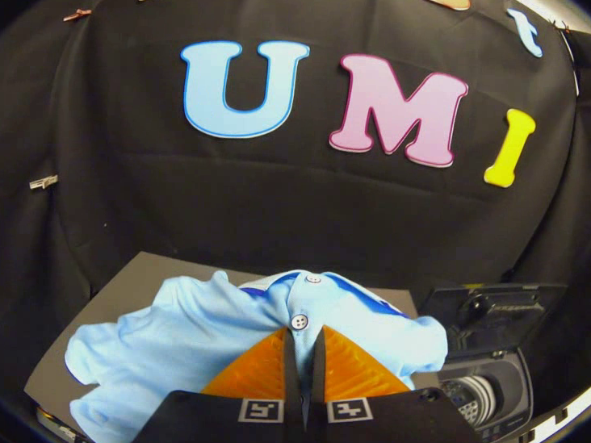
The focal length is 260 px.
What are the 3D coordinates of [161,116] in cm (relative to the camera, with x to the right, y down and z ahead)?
(-36.7, -32.8, 60.4)

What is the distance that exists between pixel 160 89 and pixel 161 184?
32.0cm

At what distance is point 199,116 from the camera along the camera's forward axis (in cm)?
61.0

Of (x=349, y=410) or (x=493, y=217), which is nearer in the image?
(x=349, y=410)

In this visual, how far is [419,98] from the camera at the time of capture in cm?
57.5

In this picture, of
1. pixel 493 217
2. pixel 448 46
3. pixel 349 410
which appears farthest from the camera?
pixel 493 217

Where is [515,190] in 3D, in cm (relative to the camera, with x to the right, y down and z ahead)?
(76.3, -12.8, 68.1)

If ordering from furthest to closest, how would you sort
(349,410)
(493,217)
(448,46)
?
(493,217), (448,46), (349,410)

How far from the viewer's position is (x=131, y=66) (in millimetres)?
509

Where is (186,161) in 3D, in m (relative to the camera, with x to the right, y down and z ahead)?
(-0.303, -0.189, 0.673)

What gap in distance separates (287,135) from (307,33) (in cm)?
32.7

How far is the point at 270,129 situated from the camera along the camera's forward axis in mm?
632

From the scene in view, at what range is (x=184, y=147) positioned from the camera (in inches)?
25.66

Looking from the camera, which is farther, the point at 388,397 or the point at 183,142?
the point at 183,142

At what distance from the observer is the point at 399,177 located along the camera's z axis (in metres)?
0.686

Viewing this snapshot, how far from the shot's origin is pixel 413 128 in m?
0.617

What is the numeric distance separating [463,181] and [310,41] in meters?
0.627

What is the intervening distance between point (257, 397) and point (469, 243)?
94.6cm

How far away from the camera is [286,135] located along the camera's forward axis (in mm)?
639

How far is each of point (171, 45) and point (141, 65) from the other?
10.7cm

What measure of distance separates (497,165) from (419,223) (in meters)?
0.354

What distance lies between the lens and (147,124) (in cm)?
61.2
